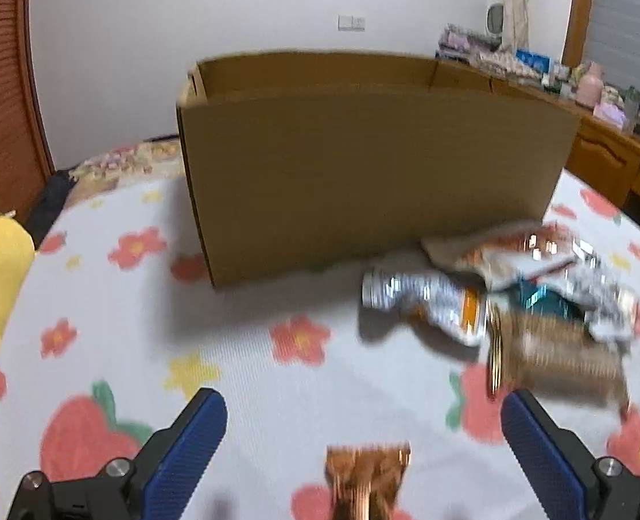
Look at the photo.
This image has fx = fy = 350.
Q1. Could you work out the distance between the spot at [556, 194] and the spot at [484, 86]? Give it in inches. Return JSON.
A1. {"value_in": 6.3}

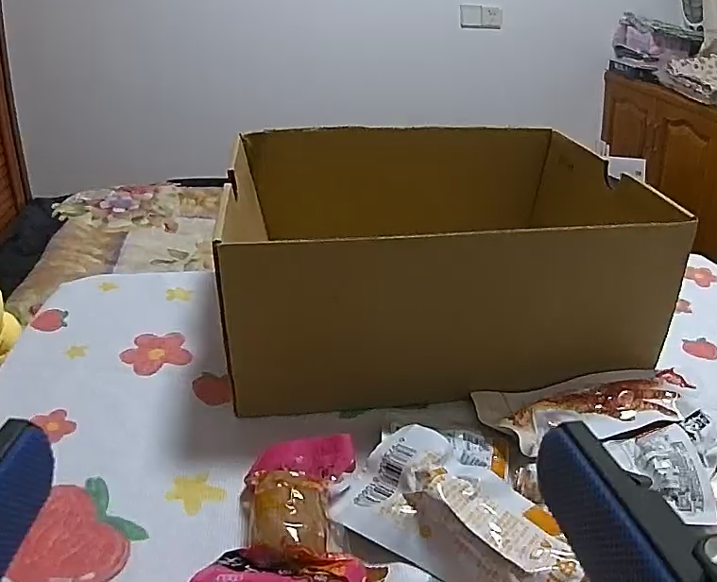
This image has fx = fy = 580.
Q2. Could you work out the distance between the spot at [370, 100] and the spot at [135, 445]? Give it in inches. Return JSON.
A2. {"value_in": 78.7}

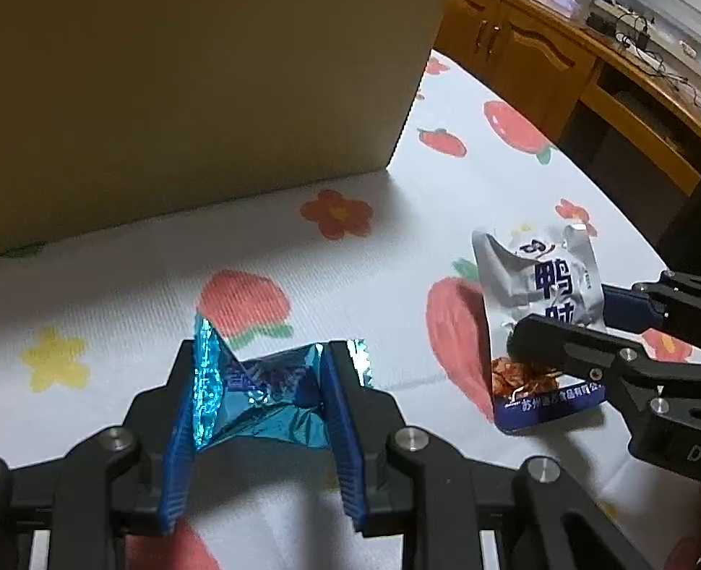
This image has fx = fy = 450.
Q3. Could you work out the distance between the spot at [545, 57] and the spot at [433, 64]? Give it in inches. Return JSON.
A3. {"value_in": 40.4}

